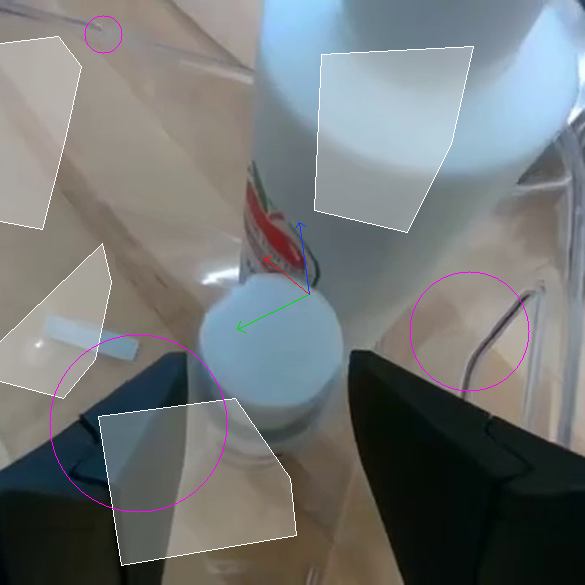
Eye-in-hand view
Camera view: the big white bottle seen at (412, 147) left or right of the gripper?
Easy: right.

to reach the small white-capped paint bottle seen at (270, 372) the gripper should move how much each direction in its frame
The move is 0.1 inches left, 0.2 inches up and 0.3 inches back.

